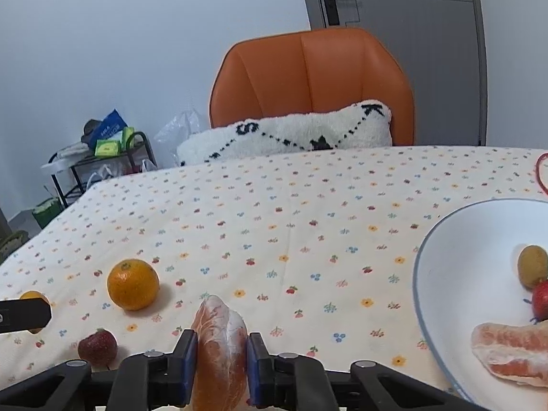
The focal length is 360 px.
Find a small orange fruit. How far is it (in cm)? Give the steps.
Position in the image: (133, 280)
Edges: (132, 259), (132, 310)
Apparent size = 310 - 259 = 51 px
Real size: about 3.8 cm
Distance from the camera = focal length * real size / apparent size = 360 * 3.8 / 51 = 26.8 cm
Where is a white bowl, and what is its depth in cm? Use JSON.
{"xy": [465, 269], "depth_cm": 19.1}
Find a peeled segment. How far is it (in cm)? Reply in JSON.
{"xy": [220, 366], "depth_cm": 12.1}
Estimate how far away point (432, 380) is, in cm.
15.6
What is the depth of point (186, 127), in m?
1.639
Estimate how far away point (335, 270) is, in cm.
24.8
